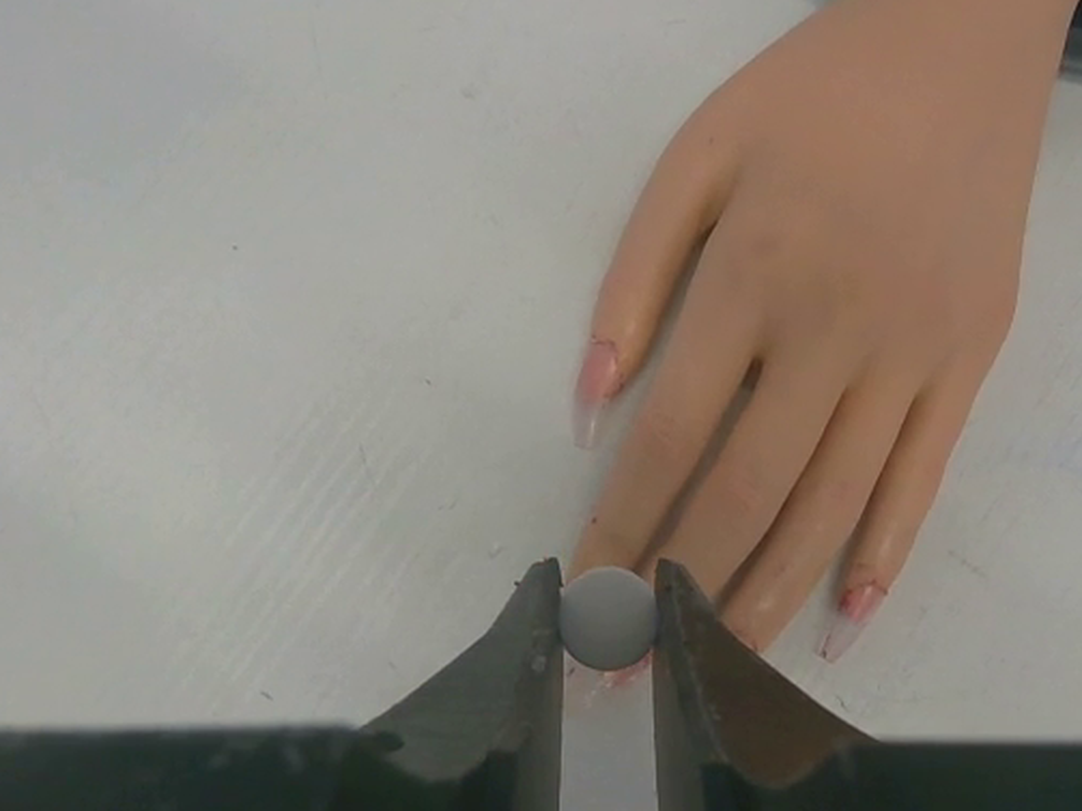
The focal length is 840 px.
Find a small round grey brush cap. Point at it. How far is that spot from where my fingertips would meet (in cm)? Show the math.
Where the fingertips would meet: pixel (612, 585), depth: about 14.9 cm
Small round grey brush cap: pixel (609, 622), depth: about 12.5 cm
Forward = object depth - fingertip depth = 12.5 - 14.9 = -2.4 cm
Right of the fingertips: about 0.0 cm
Down from the fingertips: about 0.3 cm
Distance = sqrt(forward^2 + right^2 + down^2) = sqrt((-2.4)^2 + 0.0^2 + 0.3^2) = 2.4 cm
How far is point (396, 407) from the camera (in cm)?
20.1
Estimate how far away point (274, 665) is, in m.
0.19
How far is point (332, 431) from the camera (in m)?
0.20
